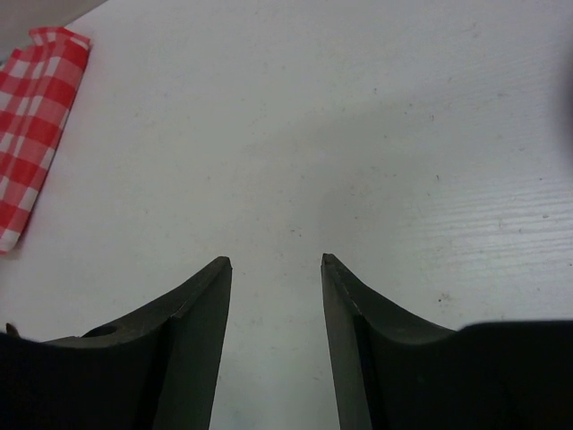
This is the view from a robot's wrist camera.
- How far is the spot at [399, 320] from me, looking through this camera? Use a full sentence.
- The spot at [399, 320] lies at roughly 7.9 centimeters from the camera.
- Calculate the distance from the spot at [399, 320] to the spot at [106, 232]. Use a full sentence.
- The spot at [399, 320] and the spot at [106, 232] sit about 36.5 centimeters from each other.
- Looking at this photo, what's the depth of the spot at [106, 232]? Use a full sentence.
- The depth of the spot at [106, 232] is 37.2 centimeters.
- Can you measure the spot at [430, 152] to the spot at [504, 226]? Use a full sentence.
- The estimated distance from the spot at [504, 226] to the spot at [430, 152] is 6.4 centimeters.
- Depth reading at the spot at [430, 152]? Use a full sentence.
- The picture puts the spot at [430, 152] at a depth of 23.2 centimeters.
- Please estimate how far the spot at [99, 126] lies from the spot at [327, 398]. Use a full sentence.
- From the spot at [99, 126] to the spot at [327, 398] it is 39.5 centimeters.
- Tell me the distance from the camera to the spot at [504, 226]. Use a full sentence.
- From the viewpoint of this photo, the spot at [504, 226] is 20.5 centimeters away.
